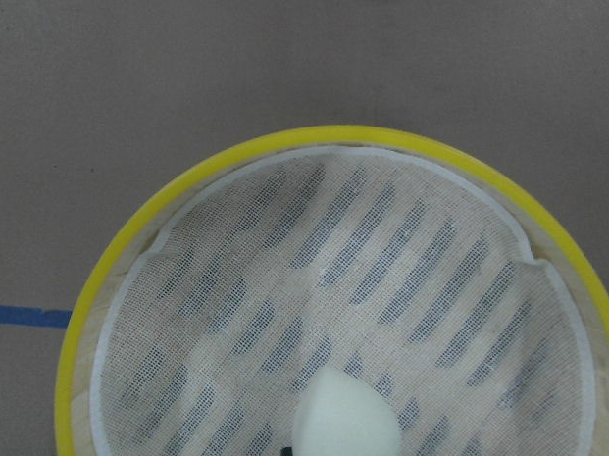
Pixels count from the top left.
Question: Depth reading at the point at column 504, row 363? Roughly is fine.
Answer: About 202mm.

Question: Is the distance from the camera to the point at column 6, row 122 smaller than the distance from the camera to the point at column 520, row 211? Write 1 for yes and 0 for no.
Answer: 0

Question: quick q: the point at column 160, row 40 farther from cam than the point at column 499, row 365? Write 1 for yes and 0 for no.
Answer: 1

